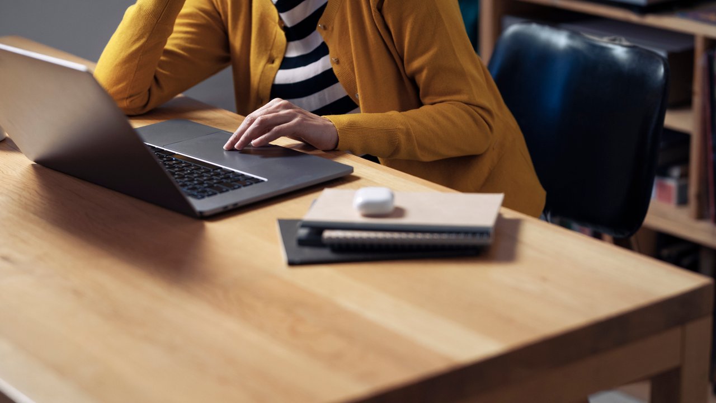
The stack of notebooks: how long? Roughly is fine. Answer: Around 27 cm.
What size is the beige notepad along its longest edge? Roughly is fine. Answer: Around 25 cm.
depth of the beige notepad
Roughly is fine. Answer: Around 158 cm.
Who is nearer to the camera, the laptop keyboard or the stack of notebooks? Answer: The stack of notebooks.
